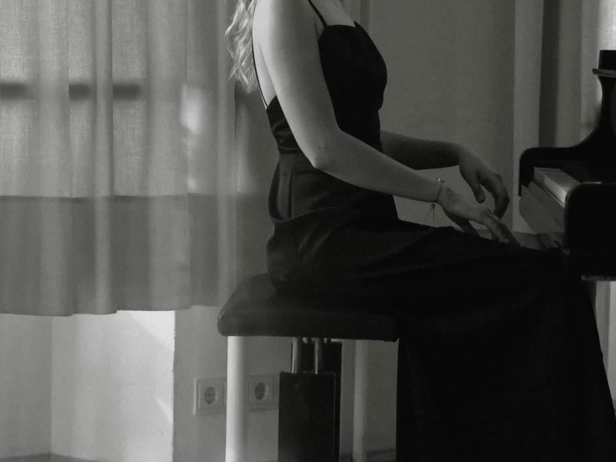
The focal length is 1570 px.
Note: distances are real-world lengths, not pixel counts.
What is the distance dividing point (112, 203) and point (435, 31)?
110cm

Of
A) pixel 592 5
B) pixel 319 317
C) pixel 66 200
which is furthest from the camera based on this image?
pixel 592 5

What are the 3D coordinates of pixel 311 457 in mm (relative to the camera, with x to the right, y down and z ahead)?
(4, 415, 2941)

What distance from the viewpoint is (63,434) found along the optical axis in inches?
151

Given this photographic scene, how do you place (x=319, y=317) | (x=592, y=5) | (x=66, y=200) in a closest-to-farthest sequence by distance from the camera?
(x=319, y=317), (x=66, y=200), (x=592, y=5)

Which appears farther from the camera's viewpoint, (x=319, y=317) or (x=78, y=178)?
(x=78, y=178)

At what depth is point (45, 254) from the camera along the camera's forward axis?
11.1 ft

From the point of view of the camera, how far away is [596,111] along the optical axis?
4.18m

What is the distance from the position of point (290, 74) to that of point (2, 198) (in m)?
0.77

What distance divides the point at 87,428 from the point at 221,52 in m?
0.97

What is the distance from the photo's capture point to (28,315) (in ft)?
11.7

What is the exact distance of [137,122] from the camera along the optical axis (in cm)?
351

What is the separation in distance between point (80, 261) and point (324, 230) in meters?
0.71

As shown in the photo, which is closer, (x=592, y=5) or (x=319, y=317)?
(x=319, y=317)

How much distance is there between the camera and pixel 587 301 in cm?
284

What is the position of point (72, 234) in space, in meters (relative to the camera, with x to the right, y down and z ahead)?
(-0.51, 0.01, 3.41)

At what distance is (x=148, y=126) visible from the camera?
3.50 m

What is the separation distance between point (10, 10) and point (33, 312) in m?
0.66

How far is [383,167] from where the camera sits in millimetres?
2964

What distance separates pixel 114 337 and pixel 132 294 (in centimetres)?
28

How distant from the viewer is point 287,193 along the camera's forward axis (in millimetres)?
3092

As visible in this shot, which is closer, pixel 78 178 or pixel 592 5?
pixel 78 178

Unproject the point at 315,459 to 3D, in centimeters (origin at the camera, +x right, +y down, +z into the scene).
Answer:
(1, 42, 295)
